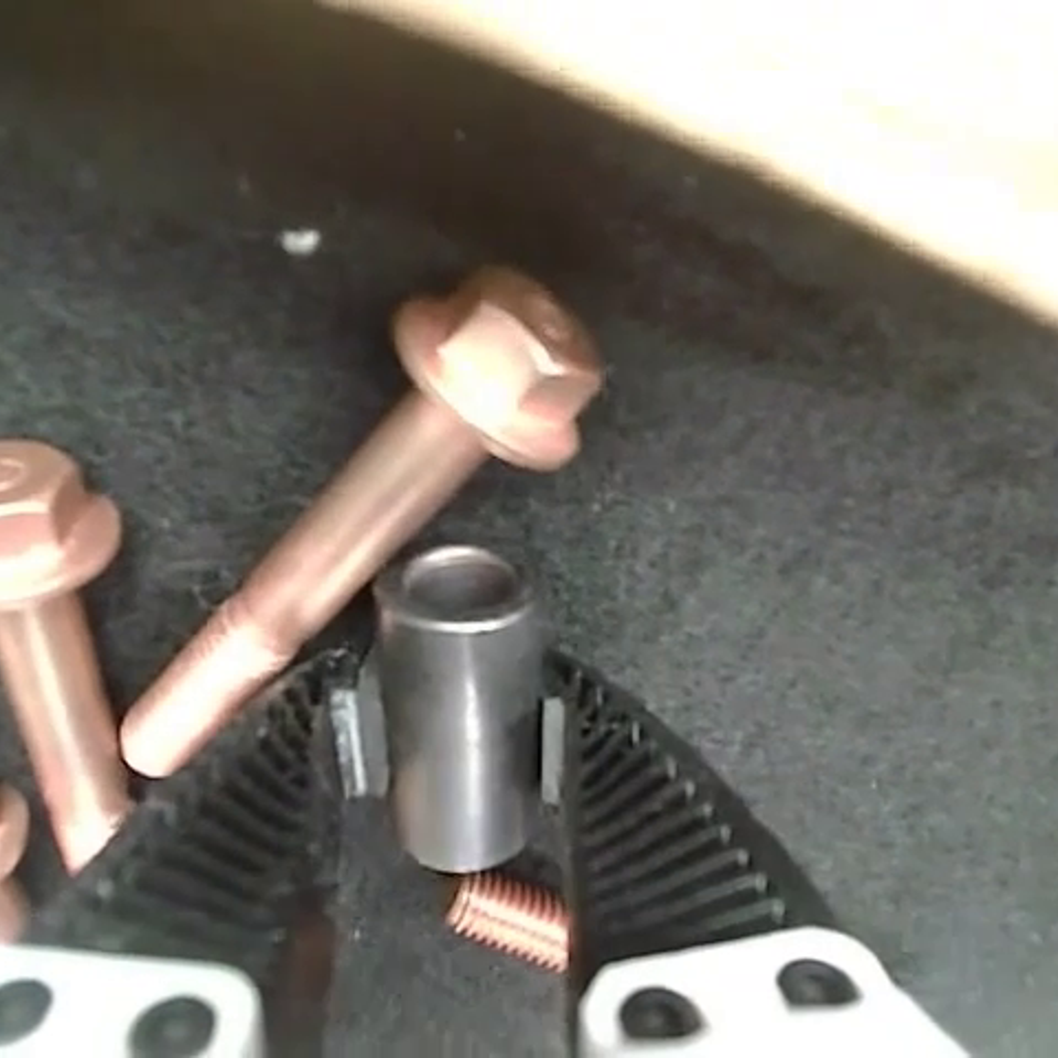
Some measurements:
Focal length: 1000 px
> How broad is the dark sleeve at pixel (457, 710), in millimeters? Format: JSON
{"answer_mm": 18}
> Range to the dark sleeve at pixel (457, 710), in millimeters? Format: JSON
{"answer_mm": 114}
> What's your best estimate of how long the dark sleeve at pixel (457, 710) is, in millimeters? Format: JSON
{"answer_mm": 40}
